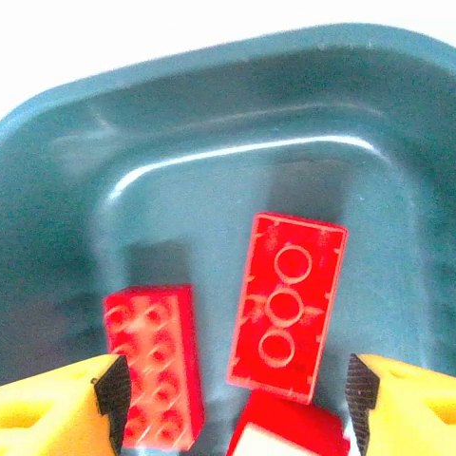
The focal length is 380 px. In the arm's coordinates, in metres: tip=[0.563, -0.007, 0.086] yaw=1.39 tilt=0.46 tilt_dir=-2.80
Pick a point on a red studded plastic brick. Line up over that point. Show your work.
Red studded plastic brick: at (294, 258)
Where the gripper would land: (266, 323)
Offset right in the picture ≈ 0.010 m
Offset up in the picture ≈ 0.023 m
Picture right, in the arm's axes = (cos(yaw), sin(yaw)) = (cos(1.39), sin(1.39)) = (0.180, 0.984)
Picture up, in the arm's axes = (-sin(yaw), cos(yaw)) = (-0.984, 0.180)
Move = offset right * picture right + offset up * picture up = 0.010 * (0.180, 0.984) + 0.023 * (-0.984, 0.180) = (-0.021, 0.014) m
New position = tip + move = (0.563, -0.007) + (-0.021, 0.014) = (0.542, 0.007) m
Distance to move = sqrt((-0.021)^2 + 0.014^2) = 0.025 m
Lined up before moving (within 0.02 m)? 0.025 >= 0.02, so no
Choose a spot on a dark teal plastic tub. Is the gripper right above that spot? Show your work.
Dark teal plastic tub: at (129, 176)
Where the gripper would land: (266, 323)
Offset right in the picture ≈ -0.061 m
Offset up in the picture ≈ 0.056 m
Picture right, in the arm's axes = (cos(yaw), sin(yaw)) = (cos(1.39), sin(1.39)) = (0.180, 0.984)
Picture up, in the arm's axes = (-sin(yaw), cos(yaw)) = (-0.984, 0.180)
Move = offset right * picture right + offset up * picture up = -0.061 * (0.180, 0.984) + 0.056 * (-0.984, 0.180) = (-0.066, -0.050) m
New position = tip + move = (0.563, -0.007) + (-0.066, -0.050) = (0.497, -0.057) m
Distance to move = sqrt((-0.066)^2 + (-0.050)^2) = 0.083 m
Lined up (within 0.02 m)? 0.083 >= 0.02, so no
